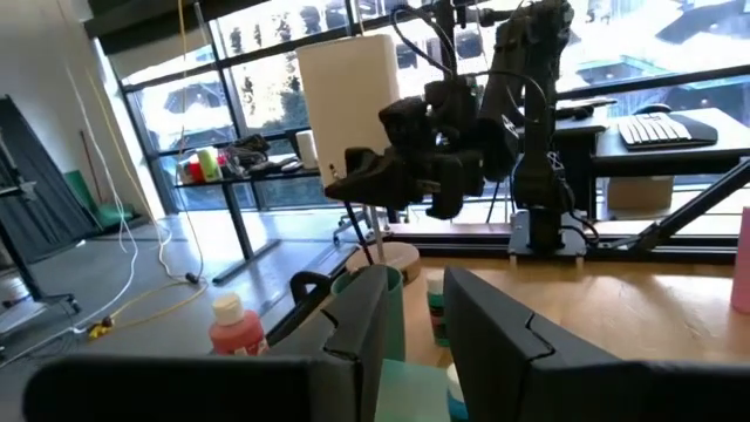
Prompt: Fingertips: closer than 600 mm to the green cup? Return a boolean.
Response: true

